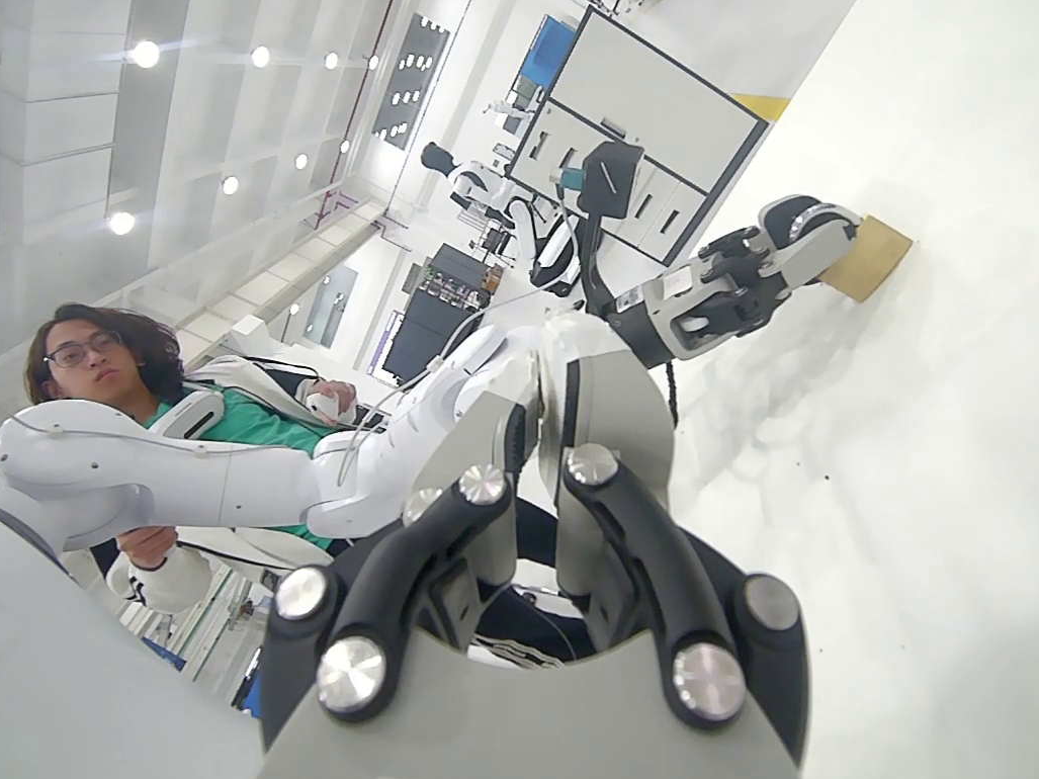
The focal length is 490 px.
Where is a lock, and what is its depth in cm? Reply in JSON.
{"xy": [875, 260], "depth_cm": 27.8}
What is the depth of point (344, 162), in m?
6.125
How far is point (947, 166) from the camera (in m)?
0.270
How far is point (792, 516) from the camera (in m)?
0.271
